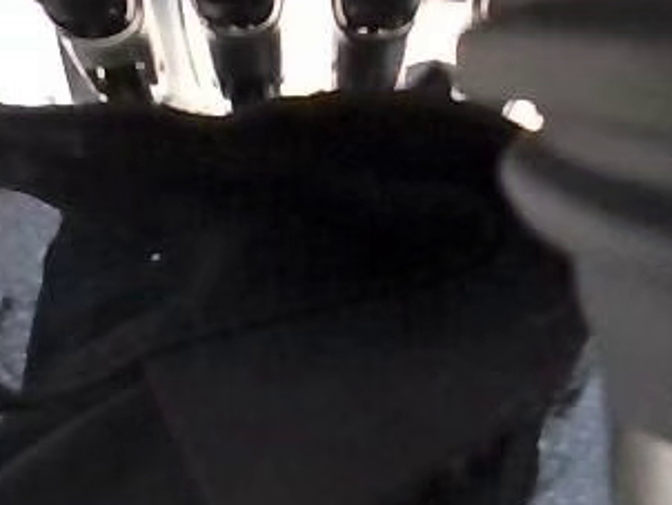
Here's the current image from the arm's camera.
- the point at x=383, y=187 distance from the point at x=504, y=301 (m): 0.03
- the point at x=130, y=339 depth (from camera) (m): 0.12
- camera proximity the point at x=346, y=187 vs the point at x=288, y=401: point at x=288, y=401
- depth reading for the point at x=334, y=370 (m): 0.12
